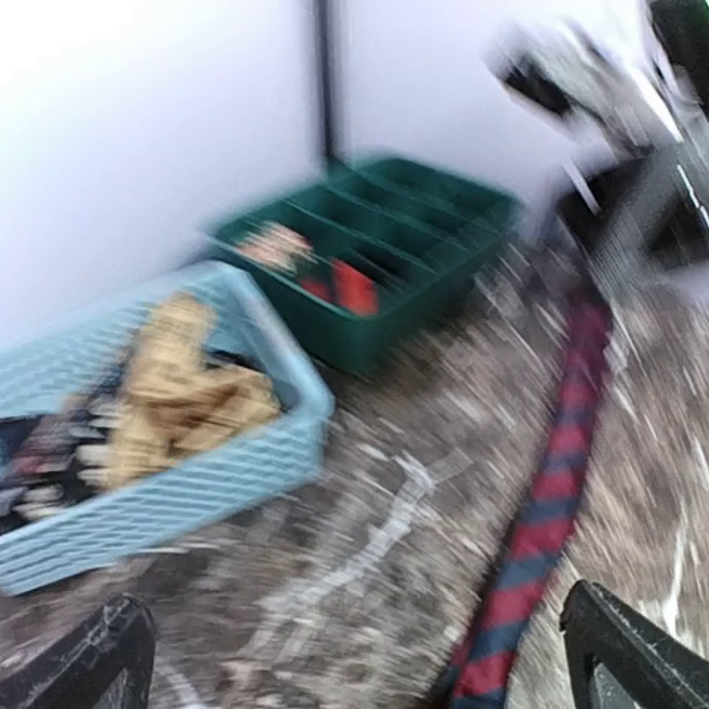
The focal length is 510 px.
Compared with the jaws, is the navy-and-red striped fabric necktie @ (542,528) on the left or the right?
right
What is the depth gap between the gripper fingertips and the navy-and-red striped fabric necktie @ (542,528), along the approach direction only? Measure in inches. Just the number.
7.6
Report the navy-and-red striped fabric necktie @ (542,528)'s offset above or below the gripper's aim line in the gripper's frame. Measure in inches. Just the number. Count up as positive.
-6.4
